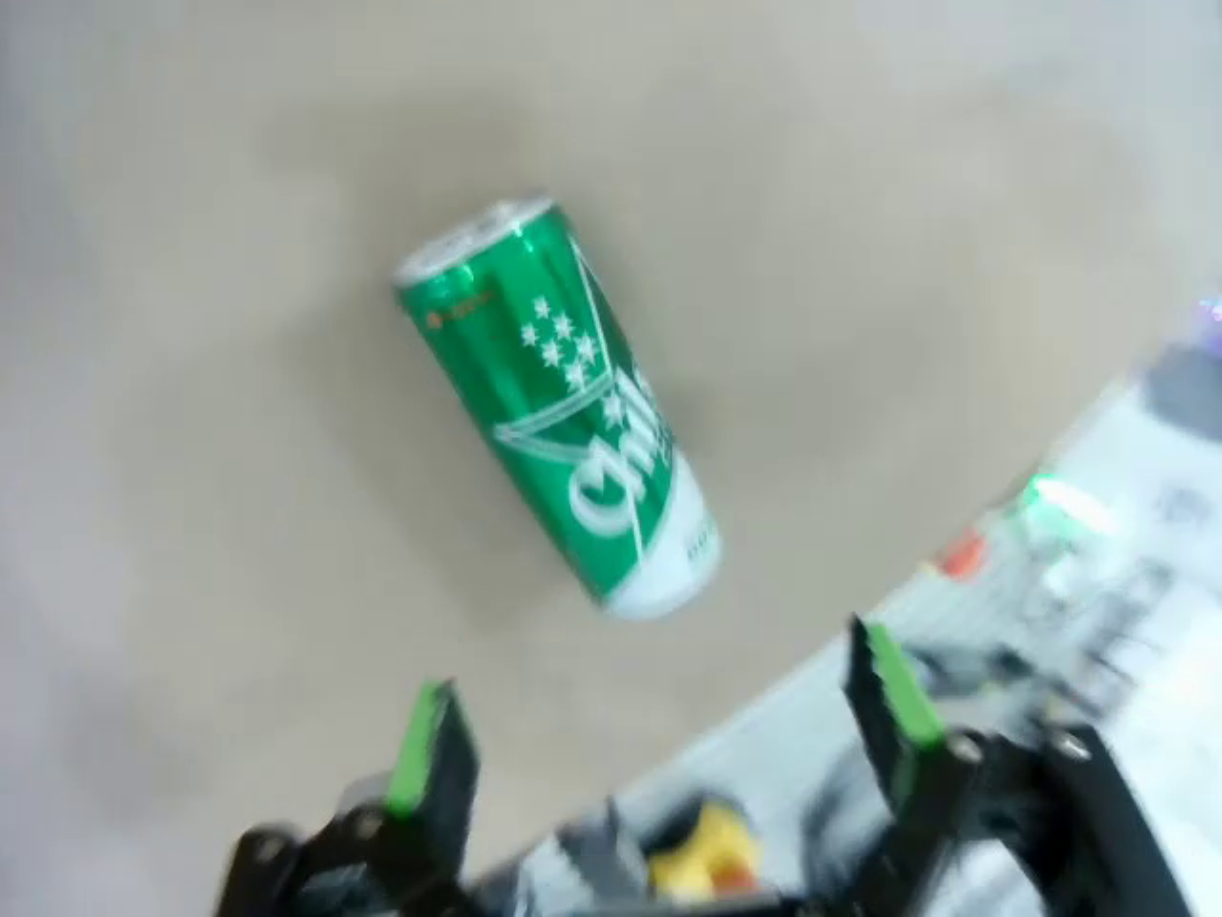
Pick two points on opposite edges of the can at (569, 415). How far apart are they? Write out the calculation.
Real size ≈ 4.8 cm
Endpoints: (497, 456), (642, 375)
Size in the image = √((642 − 497)² + (456 − 375)²) = 166 px
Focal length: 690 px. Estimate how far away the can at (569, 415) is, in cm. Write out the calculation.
Depth = focal length × real size / size in the image = 690 × 4.8 / 166 = 20.0 cm
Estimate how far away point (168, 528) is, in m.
0.204
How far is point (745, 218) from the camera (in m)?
0.238
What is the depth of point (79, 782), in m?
0.217
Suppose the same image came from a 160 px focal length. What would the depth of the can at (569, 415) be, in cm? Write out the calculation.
Depth = focal length × real size / size in the image = 160 × 4.8 / 166 = 4.6 cm
